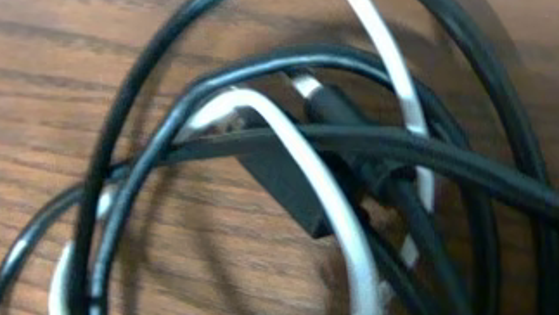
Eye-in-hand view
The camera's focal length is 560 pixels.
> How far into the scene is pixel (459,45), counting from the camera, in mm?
About 108 mm from the camera.
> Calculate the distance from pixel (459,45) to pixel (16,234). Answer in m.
They're about 0.130 m apart.
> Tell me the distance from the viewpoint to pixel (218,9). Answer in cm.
It's about 14.1 cm away.
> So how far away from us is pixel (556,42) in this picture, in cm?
Its depth is about 10.3 cm.
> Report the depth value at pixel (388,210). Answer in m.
0.109 m from the camera.
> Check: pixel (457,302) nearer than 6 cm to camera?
nope
